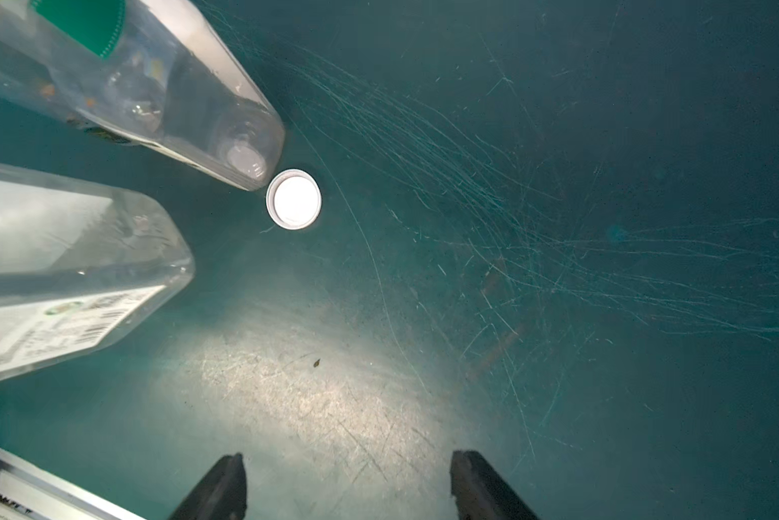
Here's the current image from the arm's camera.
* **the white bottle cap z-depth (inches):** 10.4
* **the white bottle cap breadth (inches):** 1.7
